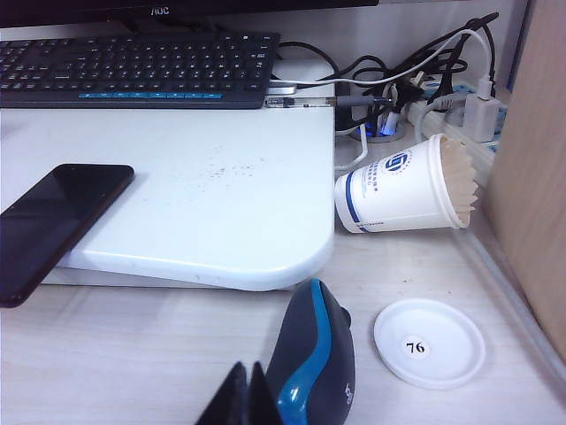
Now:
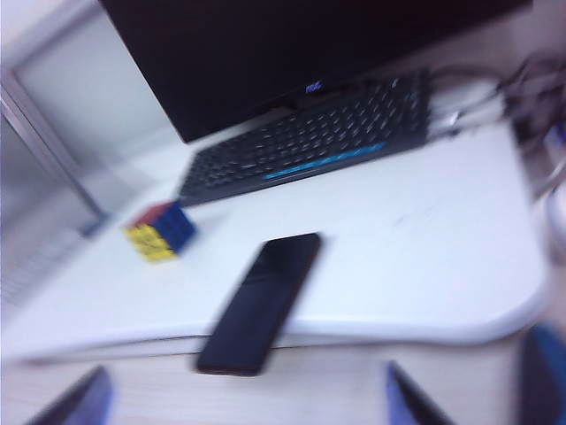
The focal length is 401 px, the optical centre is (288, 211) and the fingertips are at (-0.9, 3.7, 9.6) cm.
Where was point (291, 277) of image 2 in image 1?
[85, 207]
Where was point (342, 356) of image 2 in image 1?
[123, 299]
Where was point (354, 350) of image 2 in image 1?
[137, 293]
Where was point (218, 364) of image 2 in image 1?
out of view
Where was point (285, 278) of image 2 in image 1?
[78, 207]
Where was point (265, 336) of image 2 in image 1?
[36, 267]
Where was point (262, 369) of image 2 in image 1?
[24, 303]
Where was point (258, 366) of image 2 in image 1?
[19, 298]
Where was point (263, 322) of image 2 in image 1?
[37, 250]
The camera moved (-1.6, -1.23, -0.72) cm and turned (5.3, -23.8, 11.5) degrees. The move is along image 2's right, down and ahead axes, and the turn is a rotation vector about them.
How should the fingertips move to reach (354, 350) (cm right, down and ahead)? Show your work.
In image 1: (137, 293)
Lens distortion: small, but the shift is too small to rely on once the turn is undone
Depth by eye ≈ 33.3 cm
Right of the camera = (x - centre x) · depth / focal length = (354 - 288) · 33.3 / 401 = 5.5 cm
Down from the camera = (y - centre y) · depth / focal length = (350 - 211) · 33.3 / 401 = 11.5 cm
Offset = (right, down, depth) - fingertips = (5.5, 11.5, 33.3) - (-0.9, 3.7, 9.6) = (6.4, 7.8, 23.7) cm
If I closed now, would that point be between the fingertips? no
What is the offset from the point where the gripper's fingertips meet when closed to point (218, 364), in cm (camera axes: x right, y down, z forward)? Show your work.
In image 1: out of view, so can't triangulate
Depth by eye ≈ 29.7 cm
Right of the camera = (x - centre x) · depth / focal length = (218 - 288) · 29.7 / 401 = -5.2 cm
Down from the camera = (y - centre y) · depth / focal length = (364 - 211) · 29.7 / 401 = 11.3 cm
Offset = (right, down, depth) - fingertips = (-5.2, 11.3, 29.7) - (-0.9, 3.7, 9.6) = (-4.3, 7.6, 20.1) cm
If I closed now, would that point be between the fingertips? no
